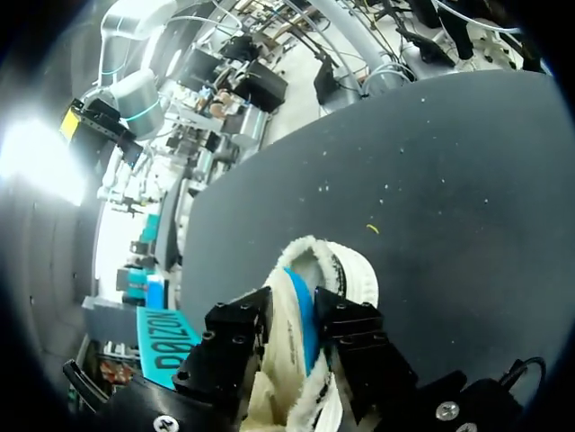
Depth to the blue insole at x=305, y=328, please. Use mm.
96 millimeters.
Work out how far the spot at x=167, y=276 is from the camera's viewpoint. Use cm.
105.4 centimeters.
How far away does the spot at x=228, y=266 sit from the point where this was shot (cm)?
30.7 centimeters.
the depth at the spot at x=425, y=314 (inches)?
3.9 inches.
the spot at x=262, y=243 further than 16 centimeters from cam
Yes.
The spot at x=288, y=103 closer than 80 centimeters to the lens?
No.
